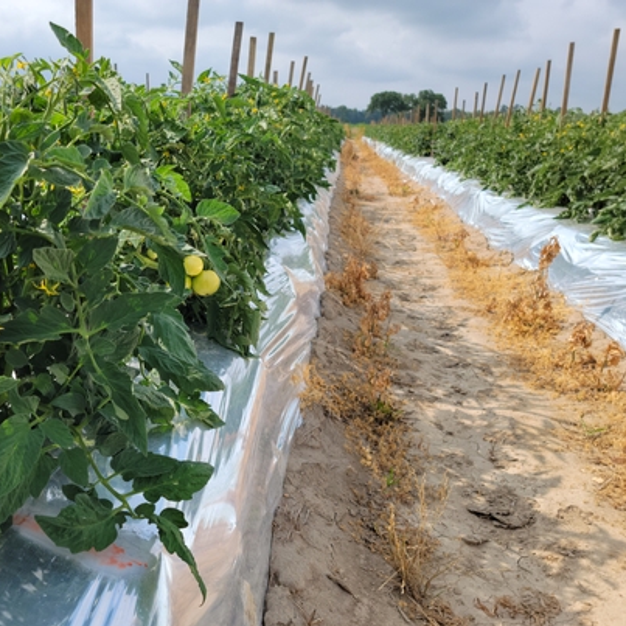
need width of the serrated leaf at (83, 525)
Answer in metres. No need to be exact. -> 0.06 metres
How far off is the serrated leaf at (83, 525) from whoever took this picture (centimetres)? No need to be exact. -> 92 centimetres
